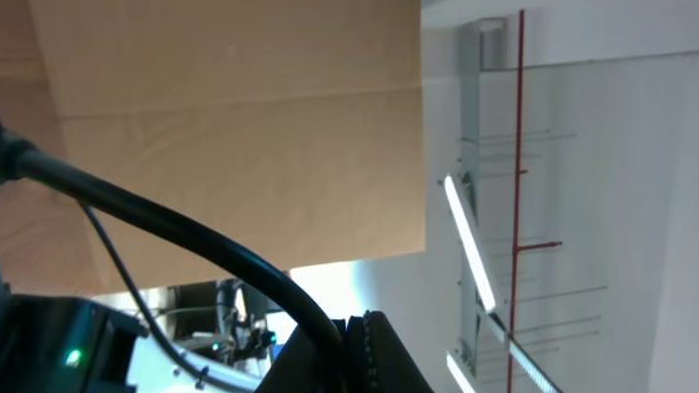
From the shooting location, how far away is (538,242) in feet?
11.166

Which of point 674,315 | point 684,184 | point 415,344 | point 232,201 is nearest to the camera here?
point 232,201

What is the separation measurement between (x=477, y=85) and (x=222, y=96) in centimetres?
278.2

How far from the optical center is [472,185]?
3399mm

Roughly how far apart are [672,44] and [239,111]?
2.180m

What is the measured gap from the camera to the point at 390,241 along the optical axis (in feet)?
3.346

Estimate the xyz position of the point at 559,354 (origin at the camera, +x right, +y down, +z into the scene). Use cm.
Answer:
(187.1, 141.1, 361.9)

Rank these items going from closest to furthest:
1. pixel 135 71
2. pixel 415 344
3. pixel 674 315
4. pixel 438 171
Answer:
1. pixel 135 71
2. pixel 674 315
3. pixel 438 171
4. pixel 415 344

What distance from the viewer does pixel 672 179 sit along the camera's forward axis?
2.412 m

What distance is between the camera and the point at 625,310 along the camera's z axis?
9.804ft

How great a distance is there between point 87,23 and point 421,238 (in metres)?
0.865

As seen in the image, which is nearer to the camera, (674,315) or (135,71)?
(135,71)

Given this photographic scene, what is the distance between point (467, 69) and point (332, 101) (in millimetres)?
2762

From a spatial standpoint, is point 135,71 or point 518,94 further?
point 518,94

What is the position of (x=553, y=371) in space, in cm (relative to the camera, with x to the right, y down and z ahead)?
(183.4, 157.1, 365.6)

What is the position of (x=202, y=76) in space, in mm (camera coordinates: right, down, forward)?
(-307, -251, 840)

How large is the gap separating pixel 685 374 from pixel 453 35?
2.855 m

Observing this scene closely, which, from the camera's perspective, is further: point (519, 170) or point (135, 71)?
point (519, 170)

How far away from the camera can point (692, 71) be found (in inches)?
84.53

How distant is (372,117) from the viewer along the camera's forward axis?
3.019 ft

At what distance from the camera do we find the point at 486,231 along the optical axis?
3.391 m

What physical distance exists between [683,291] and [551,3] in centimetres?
196.9

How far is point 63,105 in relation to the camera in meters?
0.812
